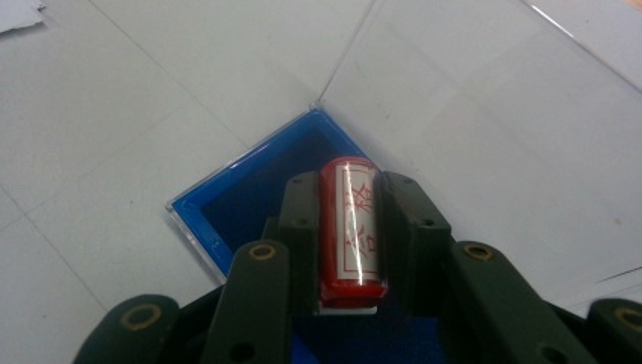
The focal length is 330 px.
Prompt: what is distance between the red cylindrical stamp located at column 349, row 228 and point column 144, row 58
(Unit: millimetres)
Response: around 161 millimeters

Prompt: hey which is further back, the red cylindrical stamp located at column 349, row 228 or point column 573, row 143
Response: point column 573, row 143

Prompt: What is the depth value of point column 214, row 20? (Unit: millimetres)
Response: around 199 millimeters

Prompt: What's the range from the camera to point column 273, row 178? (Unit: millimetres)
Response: around 149 millimeters

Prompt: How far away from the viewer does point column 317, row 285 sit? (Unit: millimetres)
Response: around 82 millimeters

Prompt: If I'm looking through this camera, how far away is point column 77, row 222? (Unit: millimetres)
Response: around 145 millimeters

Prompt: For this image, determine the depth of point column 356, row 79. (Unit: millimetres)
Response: around 195 millimeters

